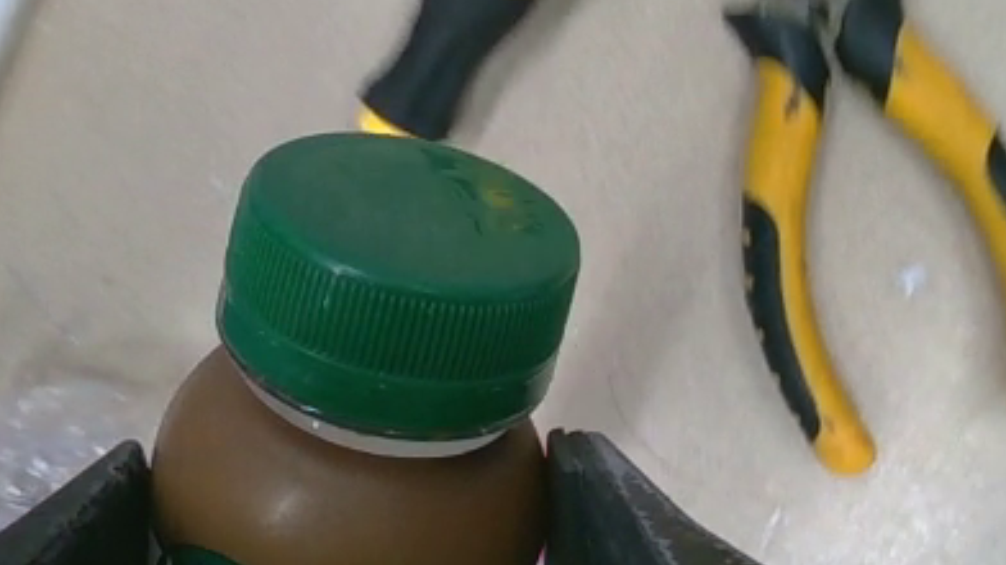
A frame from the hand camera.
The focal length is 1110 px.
**Treated as a south-up map, would the green cap seen at (399, 273) lie to the south of the bottle seen at (345, 448)?**
yes

**If the bottle seen at (345, 448) were pushed a little toward the right edge of the frame, would it get farther from the centre?**
no

**Scanning the photo from top to bottom, which of the bottle seen at (345, 448) or the green cap seen at (399, 273) would you reach last?**
the bottle

